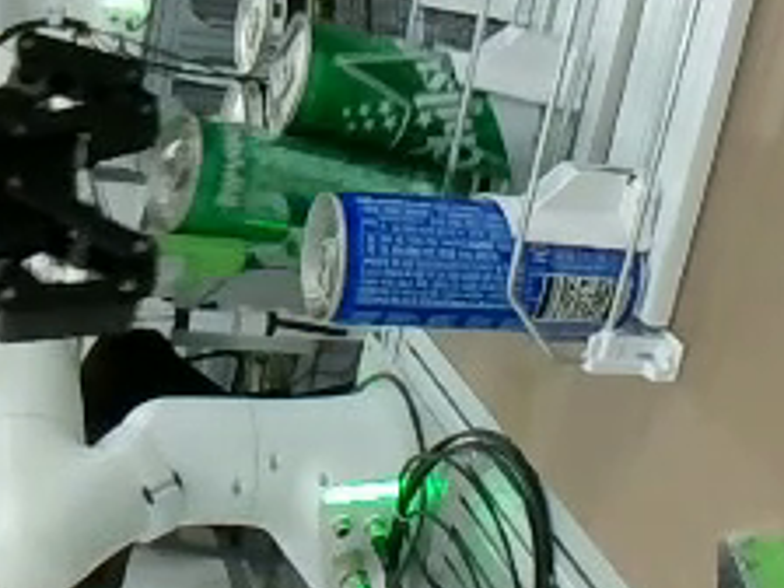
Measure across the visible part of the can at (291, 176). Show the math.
Real size ≈ 4.3 cm
Endpoints: (285, 238), (295, 137)
Size in pixels = √((295 - 285)² + (238 - 137)²) = 101 px
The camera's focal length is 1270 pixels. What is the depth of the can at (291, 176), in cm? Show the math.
Depth = focal length × real size / size in pixels = 1270 × 4.3 / 101 = 54.1 cm
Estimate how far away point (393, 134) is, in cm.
54.6
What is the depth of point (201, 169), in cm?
50.2
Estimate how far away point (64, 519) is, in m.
0.938
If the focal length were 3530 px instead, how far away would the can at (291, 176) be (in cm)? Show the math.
Depth = focal length × real size / size in pixels = 3530 × 4.3 / 101 = 150.3 cm
